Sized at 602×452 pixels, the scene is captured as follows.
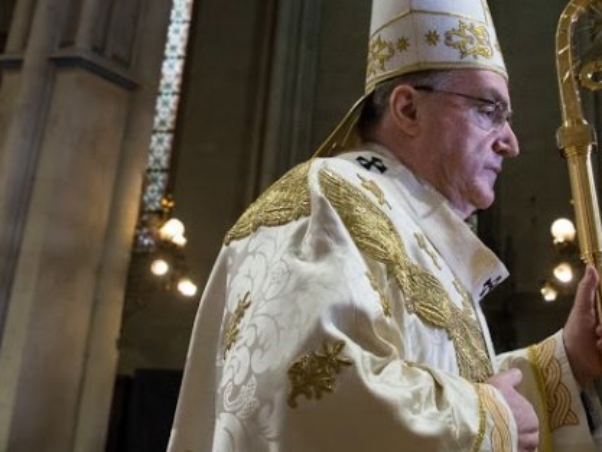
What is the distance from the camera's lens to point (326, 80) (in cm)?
1203

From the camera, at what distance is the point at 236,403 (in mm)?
1197

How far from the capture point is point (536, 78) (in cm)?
1151

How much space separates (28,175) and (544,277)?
662cm

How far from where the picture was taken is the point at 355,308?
3.92ft

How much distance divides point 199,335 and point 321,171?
0.37m

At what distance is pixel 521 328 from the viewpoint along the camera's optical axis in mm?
10408

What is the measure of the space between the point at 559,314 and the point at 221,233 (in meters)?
4.50

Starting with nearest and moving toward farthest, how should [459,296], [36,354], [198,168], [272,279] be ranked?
[272,279]
[459,296]
[36,354]
[198,168]

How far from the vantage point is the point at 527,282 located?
10.6 metres

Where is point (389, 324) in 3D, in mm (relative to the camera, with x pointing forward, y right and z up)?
(1237, 129, -144)

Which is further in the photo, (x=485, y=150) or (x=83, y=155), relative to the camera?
(x=83, y=155)

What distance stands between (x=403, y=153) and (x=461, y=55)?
255 millimetres

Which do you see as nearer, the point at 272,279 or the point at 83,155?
the point at 272,279

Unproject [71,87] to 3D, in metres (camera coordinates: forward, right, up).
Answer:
(6.49, -1.82, 1.10)

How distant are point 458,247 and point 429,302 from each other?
0.26 metres

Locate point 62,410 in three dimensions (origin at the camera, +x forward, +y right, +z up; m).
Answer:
(6.08, -1.74, -1.34)

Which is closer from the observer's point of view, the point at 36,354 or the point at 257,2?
the point at 36,354

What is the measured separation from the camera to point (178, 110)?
12.1 meters

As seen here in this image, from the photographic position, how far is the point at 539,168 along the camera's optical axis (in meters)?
11.1

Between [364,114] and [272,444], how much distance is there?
873mm

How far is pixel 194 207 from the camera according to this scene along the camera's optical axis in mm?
11477

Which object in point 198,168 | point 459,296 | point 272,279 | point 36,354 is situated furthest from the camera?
point 198,168
